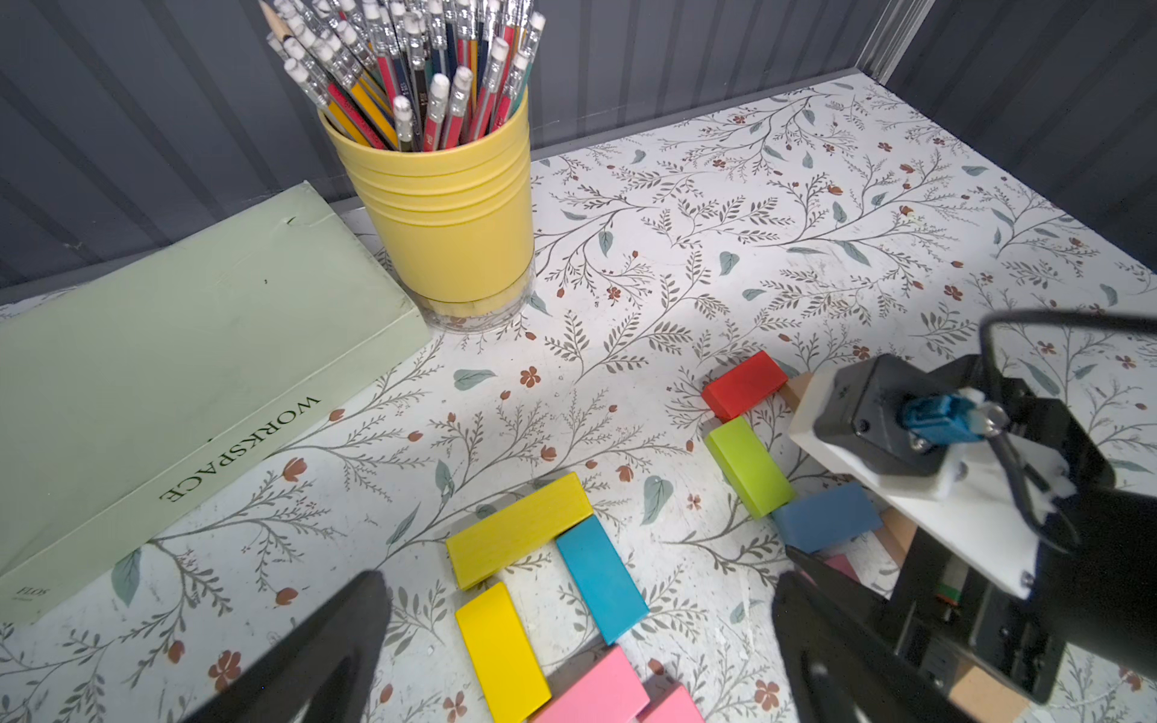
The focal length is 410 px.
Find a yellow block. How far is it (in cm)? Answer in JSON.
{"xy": [519, 529], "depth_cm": 25.2}
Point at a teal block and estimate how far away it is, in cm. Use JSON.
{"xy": [601, 585], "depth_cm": 23.8}
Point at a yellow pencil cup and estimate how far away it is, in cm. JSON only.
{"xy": [451, 213], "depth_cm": 23.2}
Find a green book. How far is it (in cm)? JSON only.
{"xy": [188, 351], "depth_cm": 27.4}
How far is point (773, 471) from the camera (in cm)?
27.6
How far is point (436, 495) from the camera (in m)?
0.274
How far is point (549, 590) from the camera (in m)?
0.249
